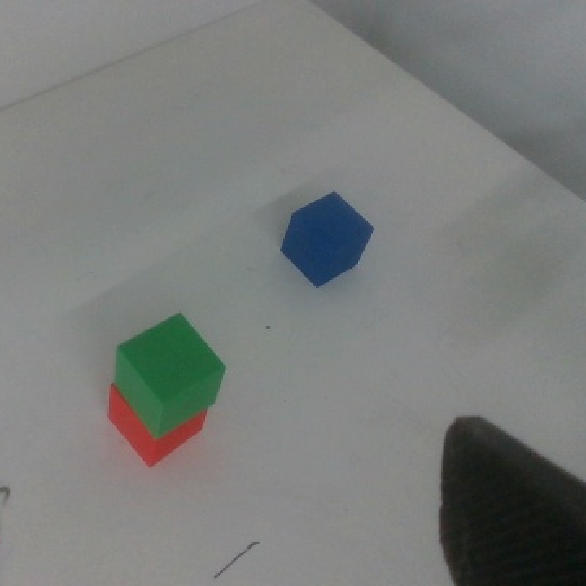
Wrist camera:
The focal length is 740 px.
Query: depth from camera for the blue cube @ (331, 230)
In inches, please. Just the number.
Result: 24.6
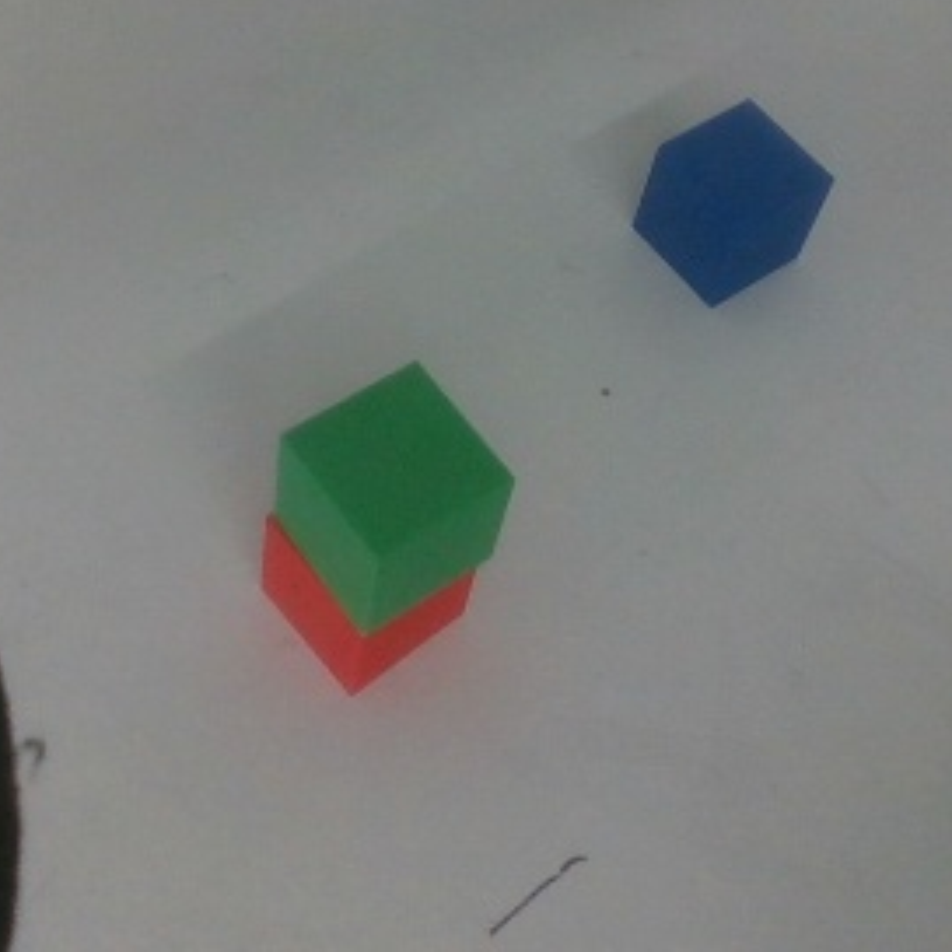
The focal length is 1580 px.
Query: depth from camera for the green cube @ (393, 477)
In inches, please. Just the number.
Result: 17.6
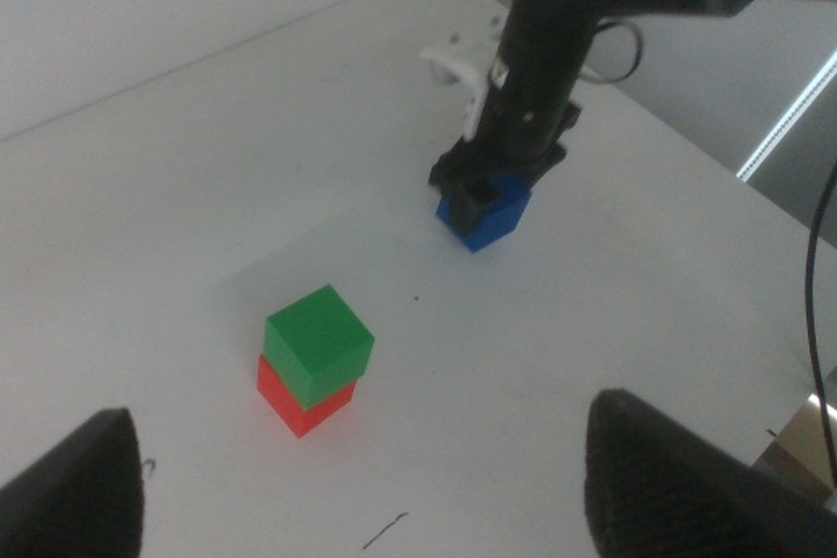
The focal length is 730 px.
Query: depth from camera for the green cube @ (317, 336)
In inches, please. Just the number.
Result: 17.8
